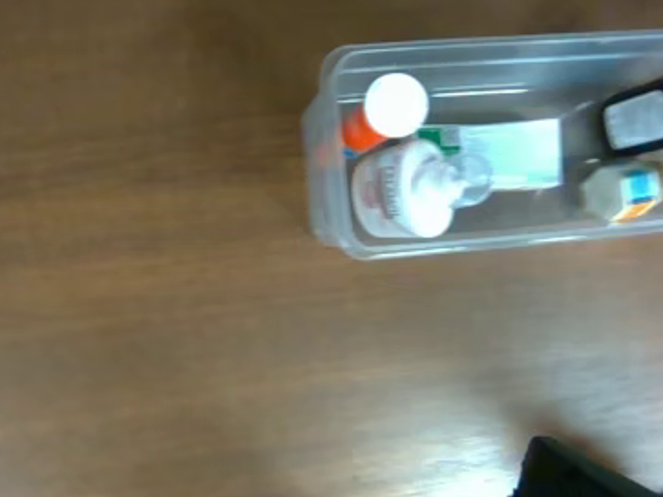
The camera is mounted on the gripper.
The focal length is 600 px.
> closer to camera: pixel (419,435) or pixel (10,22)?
pixel (10,22)
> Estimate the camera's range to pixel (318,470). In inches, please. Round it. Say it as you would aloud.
eighteen inches
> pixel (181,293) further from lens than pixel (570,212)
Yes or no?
no
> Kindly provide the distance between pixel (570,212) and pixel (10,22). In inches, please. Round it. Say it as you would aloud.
nineteen inches
